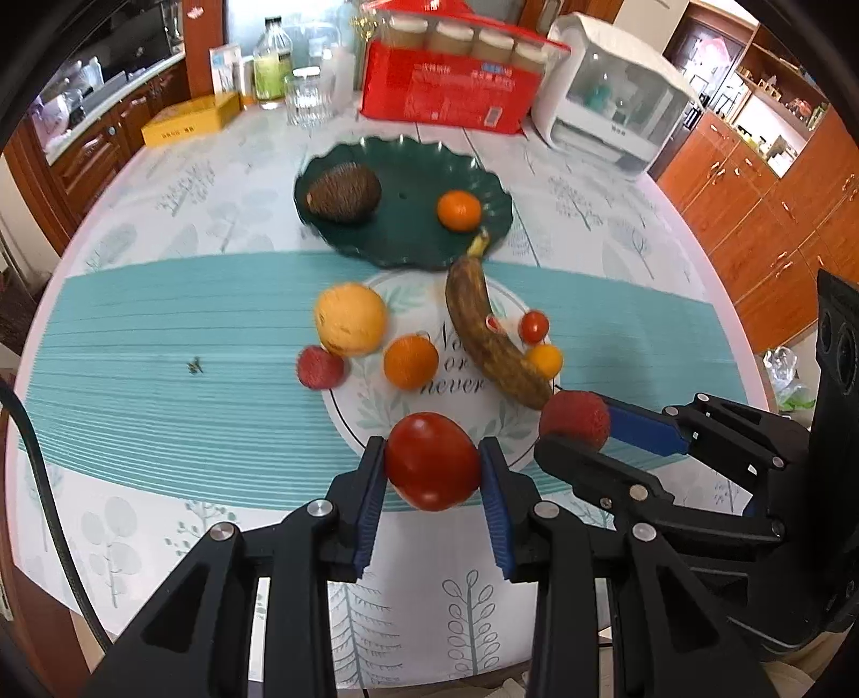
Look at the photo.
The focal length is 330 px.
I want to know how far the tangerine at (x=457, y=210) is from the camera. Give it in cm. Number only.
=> 30
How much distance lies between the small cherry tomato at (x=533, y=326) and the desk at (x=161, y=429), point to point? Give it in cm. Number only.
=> 32
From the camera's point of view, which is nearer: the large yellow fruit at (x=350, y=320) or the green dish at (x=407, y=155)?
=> large yellow fruit
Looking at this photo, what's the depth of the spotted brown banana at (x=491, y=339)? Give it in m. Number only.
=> 0.24
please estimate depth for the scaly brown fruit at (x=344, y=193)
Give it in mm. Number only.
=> 262
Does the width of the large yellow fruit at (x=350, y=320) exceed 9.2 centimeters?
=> No.
